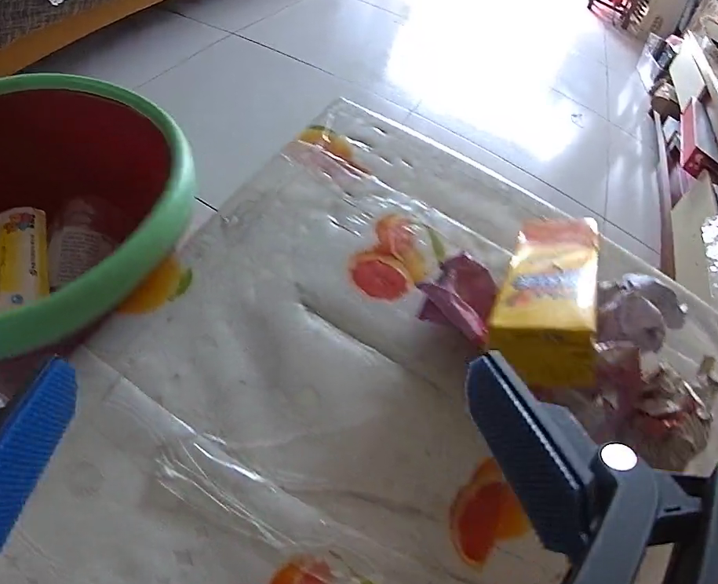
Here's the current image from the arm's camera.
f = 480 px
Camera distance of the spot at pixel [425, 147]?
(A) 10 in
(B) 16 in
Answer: B
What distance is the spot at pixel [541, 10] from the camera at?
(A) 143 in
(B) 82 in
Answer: B
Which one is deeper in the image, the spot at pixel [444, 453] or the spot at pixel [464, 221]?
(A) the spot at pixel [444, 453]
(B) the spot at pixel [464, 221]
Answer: B
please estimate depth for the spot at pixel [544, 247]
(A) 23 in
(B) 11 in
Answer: B
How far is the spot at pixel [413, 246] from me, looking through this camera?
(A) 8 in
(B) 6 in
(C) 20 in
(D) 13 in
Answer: D
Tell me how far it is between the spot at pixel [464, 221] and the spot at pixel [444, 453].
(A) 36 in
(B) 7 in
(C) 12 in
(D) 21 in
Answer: B
